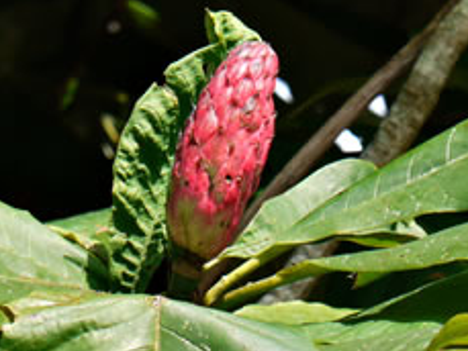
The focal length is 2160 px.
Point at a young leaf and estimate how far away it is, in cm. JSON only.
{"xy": [158, 156], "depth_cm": 99.5}
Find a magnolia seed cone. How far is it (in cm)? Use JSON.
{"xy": [223, 152], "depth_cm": 94.3}
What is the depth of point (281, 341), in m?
0.848
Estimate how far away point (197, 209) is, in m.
0.946
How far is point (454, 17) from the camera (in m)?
1.330
